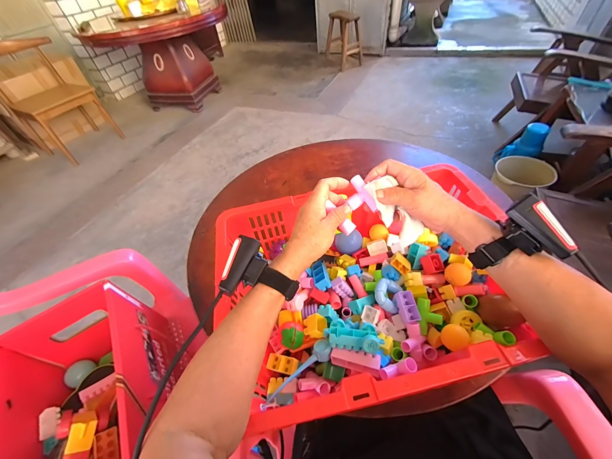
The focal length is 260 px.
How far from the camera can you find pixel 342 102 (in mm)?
2136

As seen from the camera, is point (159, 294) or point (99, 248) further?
point (99, 248)

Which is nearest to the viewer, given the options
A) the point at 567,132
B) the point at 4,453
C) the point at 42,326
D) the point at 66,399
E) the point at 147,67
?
the point at 4,453

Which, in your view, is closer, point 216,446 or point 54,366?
point 216,446

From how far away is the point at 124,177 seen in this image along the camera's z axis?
68.55 inches

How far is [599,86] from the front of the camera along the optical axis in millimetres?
1063

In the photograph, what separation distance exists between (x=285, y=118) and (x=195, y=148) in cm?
71.3

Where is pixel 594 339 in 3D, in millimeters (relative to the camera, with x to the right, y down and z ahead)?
(278, 106, 249)

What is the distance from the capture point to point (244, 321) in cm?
28.0

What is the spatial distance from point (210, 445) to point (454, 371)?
25.9cm

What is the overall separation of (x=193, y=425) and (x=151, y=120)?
252.2 cm

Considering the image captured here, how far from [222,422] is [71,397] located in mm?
525

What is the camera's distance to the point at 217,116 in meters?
2.190

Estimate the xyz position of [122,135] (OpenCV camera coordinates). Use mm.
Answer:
(-1451, -747, 2046)

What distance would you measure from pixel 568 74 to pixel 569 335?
6.255 ft

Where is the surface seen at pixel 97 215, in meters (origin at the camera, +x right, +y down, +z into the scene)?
(-1.215, -0.081, 1.505)

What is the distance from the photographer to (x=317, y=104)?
2160 millimetres

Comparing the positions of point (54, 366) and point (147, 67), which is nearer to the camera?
point (54, 366)

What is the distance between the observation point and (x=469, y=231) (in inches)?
12.42

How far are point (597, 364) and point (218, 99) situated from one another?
2736 millimetres

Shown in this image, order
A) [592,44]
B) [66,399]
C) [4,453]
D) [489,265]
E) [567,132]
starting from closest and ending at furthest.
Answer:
[489,265]
[4,453]
[66,399]
[567,132]
[592,44]

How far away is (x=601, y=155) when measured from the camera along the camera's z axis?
45.57 inches

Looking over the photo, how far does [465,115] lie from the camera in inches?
71.36
